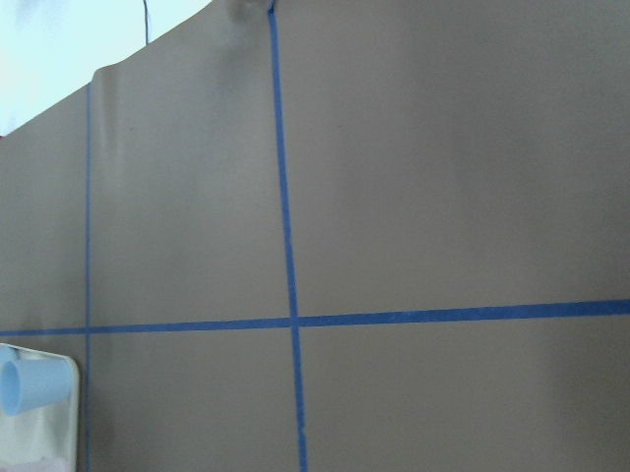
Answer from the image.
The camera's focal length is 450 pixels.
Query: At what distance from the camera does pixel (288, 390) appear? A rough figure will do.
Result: 45 cm
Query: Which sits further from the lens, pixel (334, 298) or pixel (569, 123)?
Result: Pixel (334, 298)
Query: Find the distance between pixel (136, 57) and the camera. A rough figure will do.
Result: 67 cm
